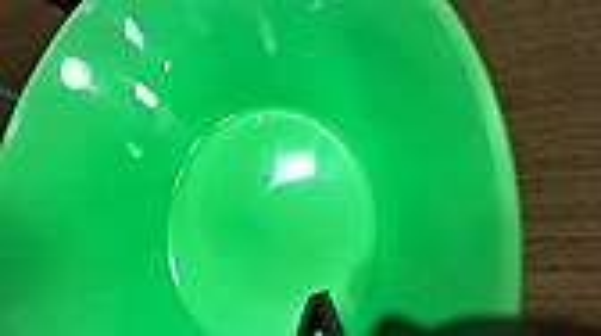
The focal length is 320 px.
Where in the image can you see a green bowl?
[270, 180]

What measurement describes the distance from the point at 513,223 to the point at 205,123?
170 mm

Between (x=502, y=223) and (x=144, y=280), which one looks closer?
(x=502, y=223)

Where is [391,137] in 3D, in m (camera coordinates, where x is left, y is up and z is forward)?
(-0.035, 0.011, 0.122)

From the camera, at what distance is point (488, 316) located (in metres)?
0.07

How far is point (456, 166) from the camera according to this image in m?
0.09

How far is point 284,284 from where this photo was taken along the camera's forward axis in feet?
0.58

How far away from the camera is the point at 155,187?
7.80 inches

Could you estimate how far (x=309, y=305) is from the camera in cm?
10.3

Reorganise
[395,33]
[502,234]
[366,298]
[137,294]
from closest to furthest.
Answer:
1. [502,234]
2. [395,33]
3. [366,298]
4. [137,294]

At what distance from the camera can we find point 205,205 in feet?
0.65

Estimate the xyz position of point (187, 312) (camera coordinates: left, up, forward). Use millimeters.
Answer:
(66, -85, 190)

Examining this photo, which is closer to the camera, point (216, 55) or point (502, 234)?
point (502, 234)

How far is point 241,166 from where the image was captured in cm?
19.3

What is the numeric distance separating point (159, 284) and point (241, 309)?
52mm

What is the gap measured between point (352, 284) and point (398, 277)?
41 mm

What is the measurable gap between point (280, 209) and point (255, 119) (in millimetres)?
55

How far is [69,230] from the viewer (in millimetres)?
175
